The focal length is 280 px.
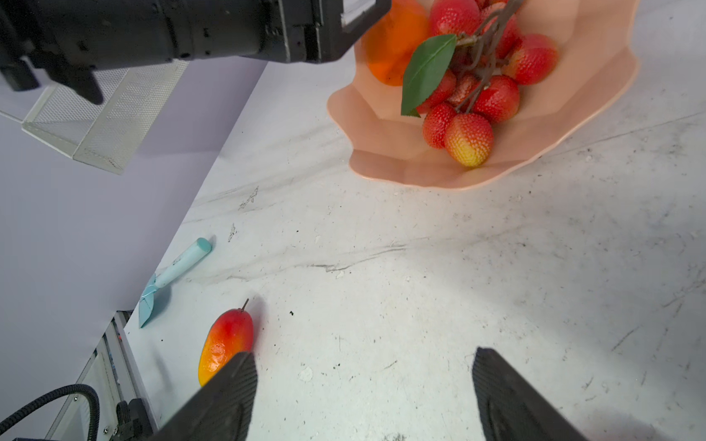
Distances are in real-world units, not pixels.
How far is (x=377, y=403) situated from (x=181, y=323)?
0.33 meters

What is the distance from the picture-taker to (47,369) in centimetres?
52.8

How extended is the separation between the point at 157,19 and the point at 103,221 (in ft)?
1.68

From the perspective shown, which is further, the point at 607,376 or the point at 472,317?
the point at 472,317

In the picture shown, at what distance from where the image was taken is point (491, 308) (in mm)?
210

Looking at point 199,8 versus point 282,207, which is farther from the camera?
point 282,207

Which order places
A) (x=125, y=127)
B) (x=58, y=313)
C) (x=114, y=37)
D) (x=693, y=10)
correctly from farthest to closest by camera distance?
(x=58, y=313), (x=125, y=127), (x=693, y=10), (x=114, y=37)

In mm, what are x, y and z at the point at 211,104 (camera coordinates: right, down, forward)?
(-288, -223, 575)

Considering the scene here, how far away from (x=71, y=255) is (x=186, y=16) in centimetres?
54.6

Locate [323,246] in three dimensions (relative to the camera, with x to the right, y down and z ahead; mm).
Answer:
(-33, 27, 325)

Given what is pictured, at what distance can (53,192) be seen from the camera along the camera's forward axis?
0.46m

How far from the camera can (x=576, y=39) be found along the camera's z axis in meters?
0.21

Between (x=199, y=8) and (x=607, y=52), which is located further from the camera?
(x=607, y=52)

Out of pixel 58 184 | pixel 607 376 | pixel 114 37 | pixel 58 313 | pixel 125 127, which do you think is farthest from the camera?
pixel 58 313

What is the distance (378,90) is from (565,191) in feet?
0.66

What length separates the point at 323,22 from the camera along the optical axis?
168mm

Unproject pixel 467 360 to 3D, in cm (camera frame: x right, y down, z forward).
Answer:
(8.4, 9.6, 20.9)

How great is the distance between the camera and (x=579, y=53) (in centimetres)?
20.1

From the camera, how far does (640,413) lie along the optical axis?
6.10 inches

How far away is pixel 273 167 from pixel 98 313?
44.1 centimetres

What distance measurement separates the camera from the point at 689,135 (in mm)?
176

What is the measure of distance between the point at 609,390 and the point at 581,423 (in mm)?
24

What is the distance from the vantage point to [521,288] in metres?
0.20
